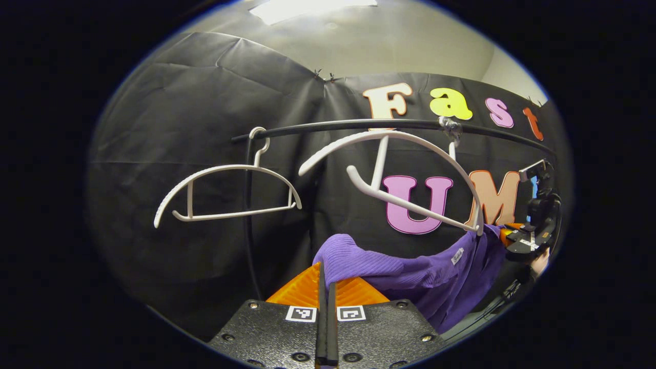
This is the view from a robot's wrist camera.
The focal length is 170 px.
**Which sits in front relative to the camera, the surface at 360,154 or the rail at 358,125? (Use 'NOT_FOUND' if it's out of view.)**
the rail at 358,125

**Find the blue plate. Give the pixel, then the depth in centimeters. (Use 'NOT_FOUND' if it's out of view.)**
NOT_FOUND

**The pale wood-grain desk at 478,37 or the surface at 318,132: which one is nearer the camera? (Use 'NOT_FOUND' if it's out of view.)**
NOT_FOUND

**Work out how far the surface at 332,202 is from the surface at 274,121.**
52.3 centimetres

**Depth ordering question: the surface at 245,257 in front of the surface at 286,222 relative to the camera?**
yes

